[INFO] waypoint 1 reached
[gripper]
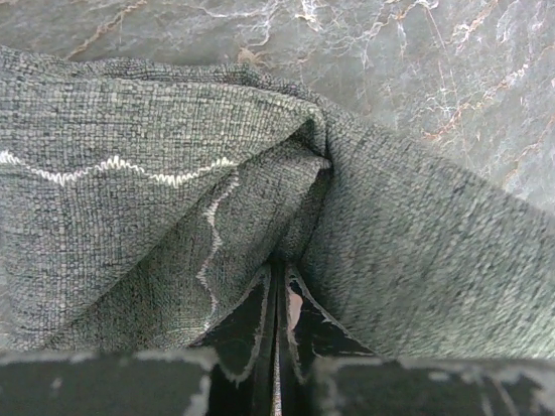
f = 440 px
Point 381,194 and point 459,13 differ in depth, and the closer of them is point 381,194.
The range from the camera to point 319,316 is 9.6 cm.
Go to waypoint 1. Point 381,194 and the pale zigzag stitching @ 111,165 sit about 6.4 cm from each other.
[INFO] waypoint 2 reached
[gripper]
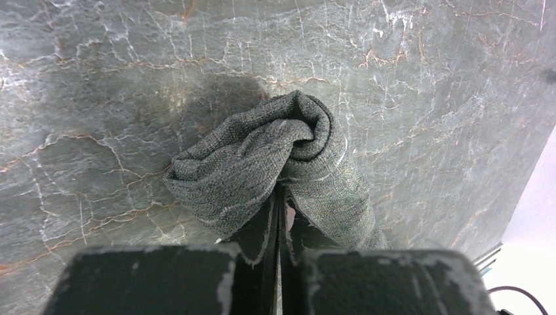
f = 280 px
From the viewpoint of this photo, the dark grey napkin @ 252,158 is 10.8 cm away.
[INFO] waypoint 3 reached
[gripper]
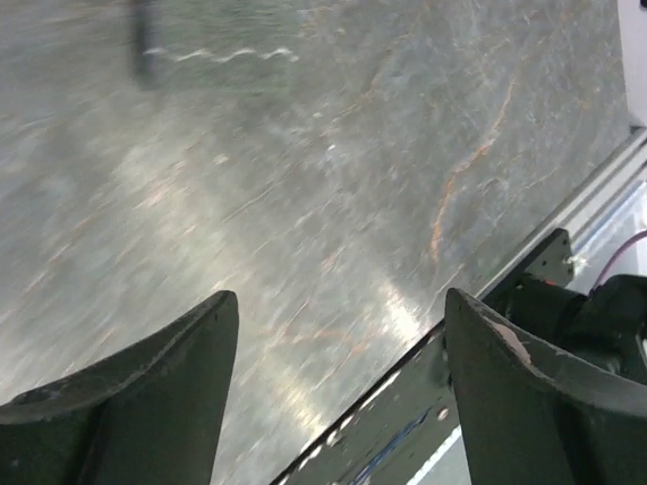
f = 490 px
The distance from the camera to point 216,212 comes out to 29.7 cm.
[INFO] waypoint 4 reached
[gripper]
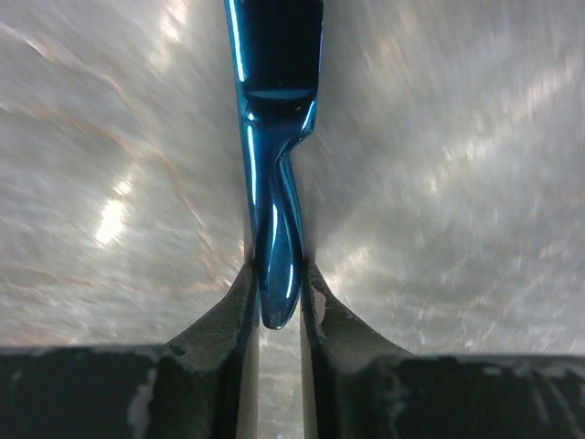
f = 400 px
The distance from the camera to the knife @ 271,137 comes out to 10.5 cm.
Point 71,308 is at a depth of 17.4 cm.
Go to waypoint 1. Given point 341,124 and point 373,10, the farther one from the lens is point 373,10.
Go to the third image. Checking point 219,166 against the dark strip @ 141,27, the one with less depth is the dark strip @ 141,27.
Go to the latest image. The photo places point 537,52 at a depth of 9.0 cm.
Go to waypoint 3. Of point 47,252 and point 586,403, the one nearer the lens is point 586,403.
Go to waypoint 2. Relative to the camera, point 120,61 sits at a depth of 9.7 cm.
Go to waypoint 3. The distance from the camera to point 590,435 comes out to 6.0 cm.
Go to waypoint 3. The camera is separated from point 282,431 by 36.2 cm.
